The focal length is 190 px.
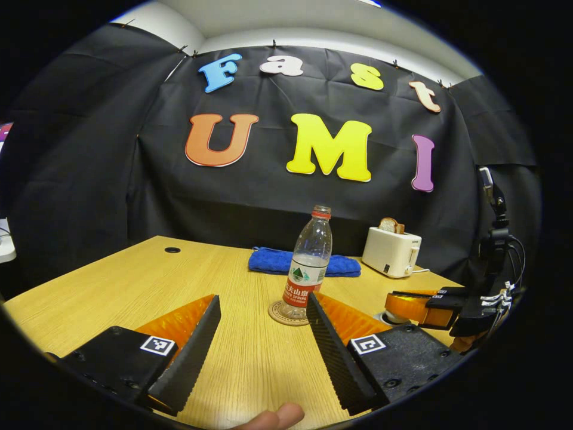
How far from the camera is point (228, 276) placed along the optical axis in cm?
41.3

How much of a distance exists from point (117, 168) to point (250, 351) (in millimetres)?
760

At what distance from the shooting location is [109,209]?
1.510 feet

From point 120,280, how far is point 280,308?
0.323 metres

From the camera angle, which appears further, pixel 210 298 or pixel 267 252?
pixel 267 252

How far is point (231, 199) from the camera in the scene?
2.169ft

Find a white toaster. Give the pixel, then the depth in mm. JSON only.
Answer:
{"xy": [393, 250], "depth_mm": 521}

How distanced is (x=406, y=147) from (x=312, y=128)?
43.8 centimetres

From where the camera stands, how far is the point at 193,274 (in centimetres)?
38.0

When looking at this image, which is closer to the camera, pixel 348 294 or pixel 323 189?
pixel 348 294

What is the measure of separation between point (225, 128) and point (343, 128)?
477mm

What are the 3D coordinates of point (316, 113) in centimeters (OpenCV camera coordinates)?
(13.4, -47.8, 68.0)

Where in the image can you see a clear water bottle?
(308,263)

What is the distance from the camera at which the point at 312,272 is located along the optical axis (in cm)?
26.3

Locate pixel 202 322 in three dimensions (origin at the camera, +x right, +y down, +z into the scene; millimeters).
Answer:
(-50, 75, 90)

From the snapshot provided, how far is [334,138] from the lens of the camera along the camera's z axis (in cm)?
68.0

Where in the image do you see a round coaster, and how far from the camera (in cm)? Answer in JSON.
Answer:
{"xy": [282, 319], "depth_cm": 26.8}

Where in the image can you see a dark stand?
[495, 239]

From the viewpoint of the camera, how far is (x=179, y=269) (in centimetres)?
38.4

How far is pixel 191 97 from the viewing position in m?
0.619

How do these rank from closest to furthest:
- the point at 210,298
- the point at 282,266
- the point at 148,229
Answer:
the point at 210,298 → the point at 282,266 → the point at 148,229

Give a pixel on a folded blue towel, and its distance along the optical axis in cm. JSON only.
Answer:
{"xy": [279, 261], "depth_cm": 52.6}

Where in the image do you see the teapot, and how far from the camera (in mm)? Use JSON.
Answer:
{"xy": [392, 318], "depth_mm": 225}
